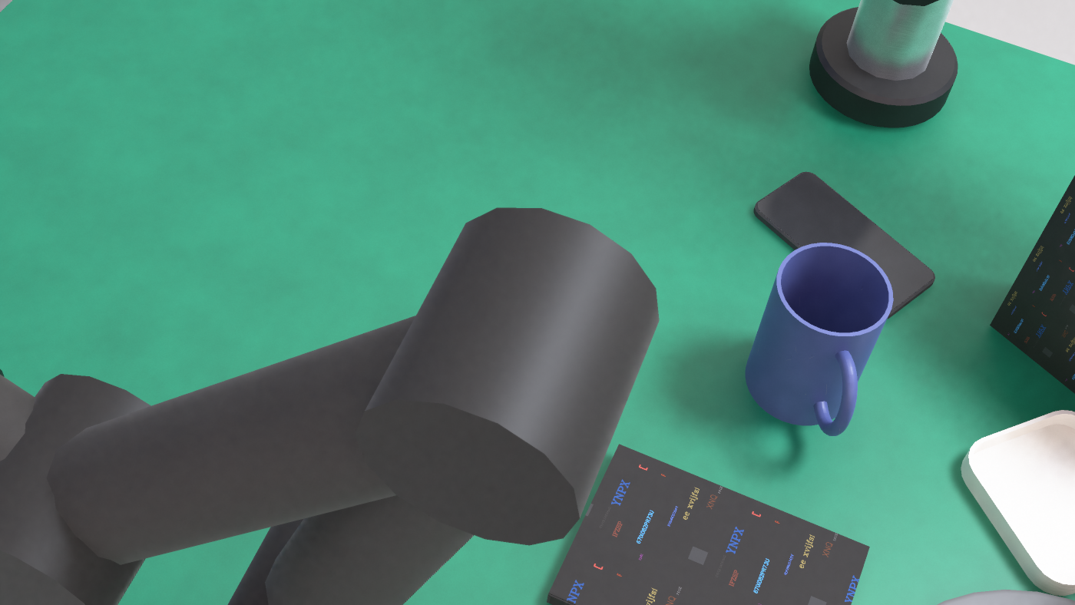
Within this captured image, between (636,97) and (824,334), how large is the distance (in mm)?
358

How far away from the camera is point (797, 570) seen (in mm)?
939

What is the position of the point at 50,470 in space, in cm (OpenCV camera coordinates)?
(-22.0, 7.6, 63.4)

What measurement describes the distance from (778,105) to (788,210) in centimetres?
12.7

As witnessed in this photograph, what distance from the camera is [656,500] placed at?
3.162ft

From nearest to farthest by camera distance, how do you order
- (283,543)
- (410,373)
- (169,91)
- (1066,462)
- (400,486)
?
(410,373), (400,486), (283,543), (1066,462), (169,91)

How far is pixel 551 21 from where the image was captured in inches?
49.68

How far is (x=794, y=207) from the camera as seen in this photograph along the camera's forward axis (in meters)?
1.138

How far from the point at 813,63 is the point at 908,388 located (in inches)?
12.93

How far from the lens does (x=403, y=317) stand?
41.56 inches

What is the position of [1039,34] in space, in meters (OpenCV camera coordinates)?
(0.790, -0.421, 2.206)

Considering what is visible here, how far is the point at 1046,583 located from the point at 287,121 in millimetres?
684

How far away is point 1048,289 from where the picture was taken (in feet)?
3.355

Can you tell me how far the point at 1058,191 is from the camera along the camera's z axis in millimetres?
1181

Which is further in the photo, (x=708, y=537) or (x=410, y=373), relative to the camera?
(x=708, y=537)

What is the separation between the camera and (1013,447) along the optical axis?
1021mm

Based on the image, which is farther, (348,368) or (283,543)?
(283,543)
